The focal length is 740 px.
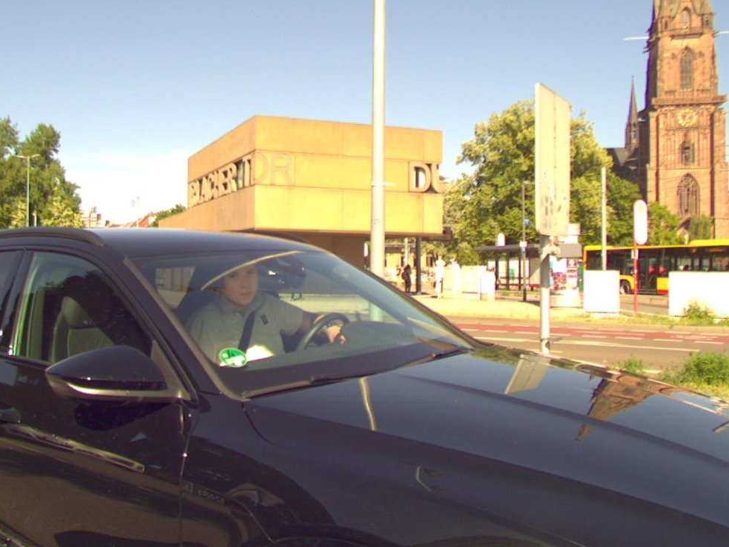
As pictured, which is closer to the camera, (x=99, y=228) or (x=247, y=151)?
(x=99, y=228)

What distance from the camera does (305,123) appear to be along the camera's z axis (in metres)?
31.7

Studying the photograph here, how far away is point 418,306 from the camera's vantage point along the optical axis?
3268 millimetres

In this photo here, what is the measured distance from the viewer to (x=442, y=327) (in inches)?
122

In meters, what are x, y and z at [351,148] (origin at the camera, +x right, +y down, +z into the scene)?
(-0.63, -5.36, 32.78)

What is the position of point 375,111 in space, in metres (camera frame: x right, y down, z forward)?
(0.13, -2.08, 9.90)

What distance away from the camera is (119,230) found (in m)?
2.98

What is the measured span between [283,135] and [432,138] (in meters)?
7.35

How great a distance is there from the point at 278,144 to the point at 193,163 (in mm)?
11042

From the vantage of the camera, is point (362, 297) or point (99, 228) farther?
point (362, 297)

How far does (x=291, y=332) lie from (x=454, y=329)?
2.87ft

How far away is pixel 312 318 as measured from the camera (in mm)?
3706

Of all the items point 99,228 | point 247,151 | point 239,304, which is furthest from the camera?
point 247,151

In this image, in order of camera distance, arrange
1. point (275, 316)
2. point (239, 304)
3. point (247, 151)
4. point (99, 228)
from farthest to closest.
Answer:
point (247, 151) > point (275, 316) > point (239, 304) > point (99, 228)

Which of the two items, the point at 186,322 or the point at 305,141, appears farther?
the point at 305,141

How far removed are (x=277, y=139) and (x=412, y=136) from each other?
650 cm

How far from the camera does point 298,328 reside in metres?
3.64

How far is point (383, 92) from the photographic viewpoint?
9.80 metres

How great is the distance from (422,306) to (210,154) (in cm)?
3537

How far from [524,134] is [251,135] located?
179 ft

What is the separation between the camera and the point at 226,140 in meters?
34.7

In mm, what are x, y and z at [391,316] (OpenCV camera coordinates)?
(105, 173, 3191)

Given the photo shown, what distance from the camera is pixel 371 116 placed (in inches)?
387
